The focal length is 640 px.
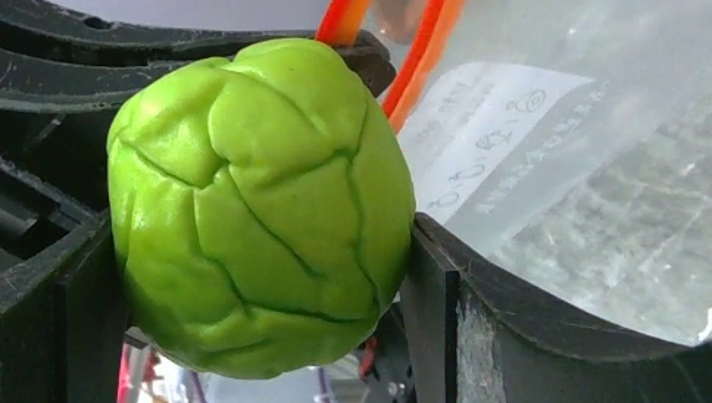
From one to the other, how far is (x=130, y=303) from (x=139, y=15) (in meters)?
0.593

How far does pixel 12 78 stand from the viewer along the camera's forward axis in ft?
0.465

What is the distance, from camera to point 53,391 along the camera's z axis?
95 millimetres

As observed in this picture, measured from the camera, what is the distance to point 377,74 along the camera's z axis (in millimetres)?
174

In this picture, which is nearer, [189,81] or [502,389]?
[502,389]

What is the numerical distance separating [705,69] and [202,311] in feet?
0.983

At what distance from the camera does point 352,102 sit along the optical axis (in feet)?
0.396

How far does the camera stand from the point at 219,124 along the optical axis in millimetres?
111

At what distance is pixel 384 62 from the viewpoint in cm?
17.5

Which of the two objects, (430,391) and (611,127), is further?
(611,127)

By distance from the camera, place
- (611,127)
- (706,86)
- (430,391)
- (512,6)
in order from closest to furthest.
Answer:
(430,391), (706,86), (611,127), (512,6)

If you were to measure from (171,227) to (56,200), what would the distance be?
0.057m

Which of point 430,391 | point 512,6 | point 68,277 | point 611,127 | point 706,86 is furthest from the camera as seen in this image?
point 512,6

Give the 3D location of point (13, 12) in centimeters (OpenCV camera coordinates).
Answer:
(-9.2, -5.1, 16.0)

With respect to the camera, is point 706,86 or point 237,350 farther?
point 706,86

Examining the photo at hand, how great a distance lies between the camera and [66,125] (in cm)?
14.8

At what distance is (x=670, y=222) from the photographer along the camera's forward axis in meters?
0.336

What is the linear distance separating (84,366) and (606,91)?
0.338m

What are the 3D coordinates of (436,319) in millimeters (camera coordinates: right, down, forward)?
(13, 20, 113)

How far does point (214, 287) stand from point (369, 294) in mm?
30

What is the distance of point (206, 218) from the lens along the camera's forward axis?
0.363 feet

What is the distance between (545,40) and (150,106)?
356 millimetres

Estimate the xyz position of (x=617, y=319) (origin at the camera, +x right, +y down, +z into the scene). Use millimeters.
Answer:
(137, 62, 360)
